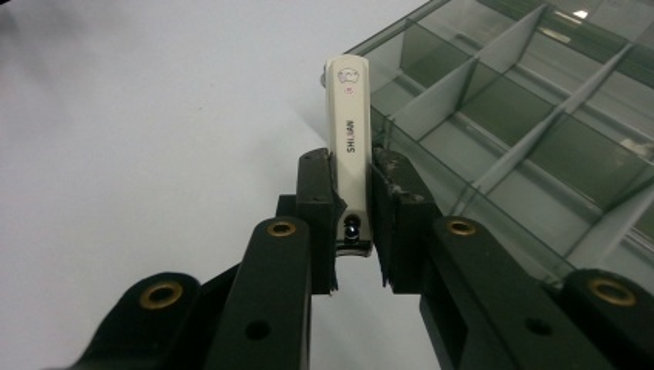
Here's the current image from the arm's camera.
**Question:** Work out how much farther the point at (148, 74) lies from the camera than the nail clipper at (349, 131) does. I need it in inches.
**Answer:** 5.8 inches

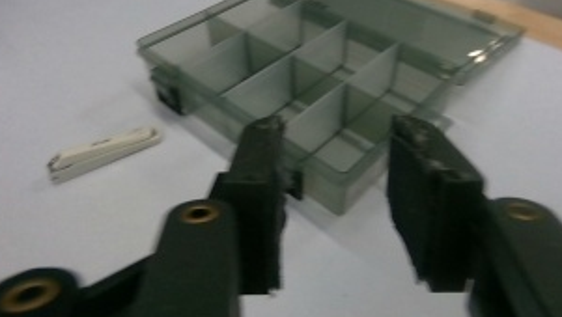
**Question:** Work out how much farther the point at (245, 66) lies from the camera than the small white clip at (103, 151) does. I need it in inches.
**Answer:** 2.1 inches

